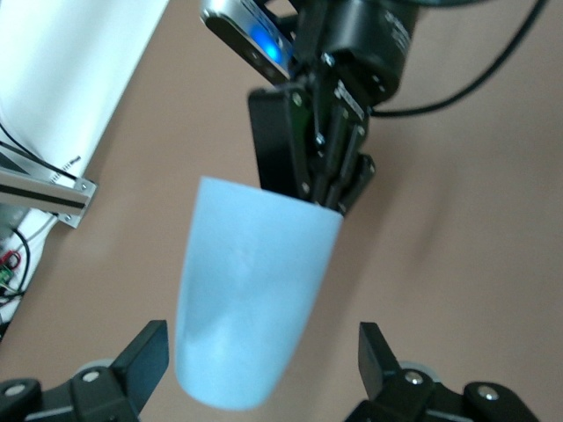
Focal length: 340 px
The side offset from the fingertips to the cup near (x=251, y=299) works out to 0.6 cm to the left.
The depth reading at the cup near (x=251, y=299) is 16.9 cm.
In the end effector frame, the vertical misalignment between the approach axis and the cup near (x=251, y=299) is 2.0 cm up.
